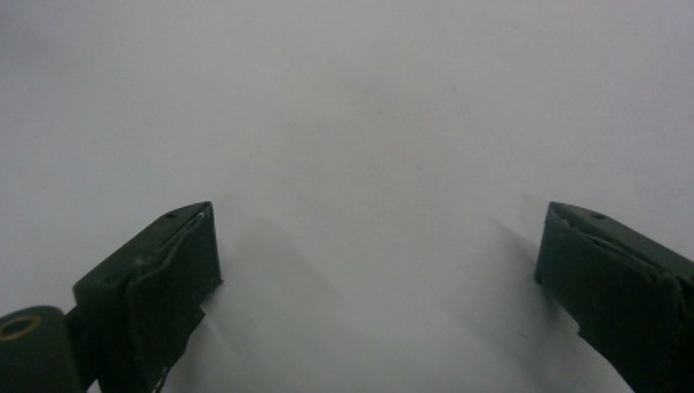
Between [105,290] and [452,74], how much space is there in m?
0.132

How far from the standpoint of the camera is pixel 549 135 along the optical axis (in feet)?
0.420

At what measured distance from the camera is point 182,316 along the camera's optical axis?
7.3cm

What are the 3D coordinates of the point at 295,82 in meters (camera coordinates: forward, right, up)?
(0.139, -0.020, 0.044)

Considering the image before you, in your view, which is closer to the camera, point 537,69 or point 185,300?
point 185,300

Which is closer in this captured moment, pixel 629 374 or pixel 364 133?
pixel 629 374

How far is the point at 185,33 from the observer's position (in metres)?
0.151

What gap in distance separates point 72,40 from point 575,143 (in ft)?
0.670

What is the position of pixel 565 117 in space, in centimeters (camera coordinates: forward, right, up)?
(13.1, 8.1, 2.9)

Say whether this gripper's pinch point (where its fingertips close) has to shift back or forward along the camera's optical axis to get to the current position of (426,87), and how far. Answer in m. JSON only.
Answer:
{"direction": "forward", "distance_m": 0.025}

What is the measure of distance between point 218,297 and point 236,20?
118 millimetres

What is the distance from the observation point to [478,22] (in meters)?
0.152

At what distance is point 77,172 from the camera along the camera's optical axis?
0.123m

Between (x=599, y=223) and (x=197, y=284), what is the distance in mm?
86

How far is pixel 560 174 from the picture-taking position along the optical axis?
122 millimetres

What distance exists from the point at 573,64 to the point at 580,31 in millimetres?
21

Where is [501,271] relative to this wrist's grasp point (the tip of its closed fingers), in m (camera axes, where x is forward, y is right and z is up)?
(-0.003, 0.039, -0.017)

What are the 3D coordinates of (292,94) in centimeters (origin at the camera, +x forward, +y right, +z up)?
(13.7, -2.1, 3.9)

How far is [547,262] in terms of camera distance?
0.266ft

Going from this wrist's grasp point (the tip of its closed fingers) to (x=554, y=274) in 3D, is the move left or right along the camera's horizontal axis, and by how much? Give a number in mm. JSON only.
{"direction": "right", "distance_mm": 38}

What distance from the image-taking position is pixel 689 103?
130mm

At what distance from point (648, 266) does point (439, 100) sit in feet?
0.296

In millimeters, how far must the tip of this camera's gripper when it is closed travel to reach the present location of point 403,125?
39

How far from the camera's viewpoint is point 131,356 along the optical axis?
0.059m

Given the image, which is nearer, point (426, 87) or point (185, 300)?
point (185, 300)
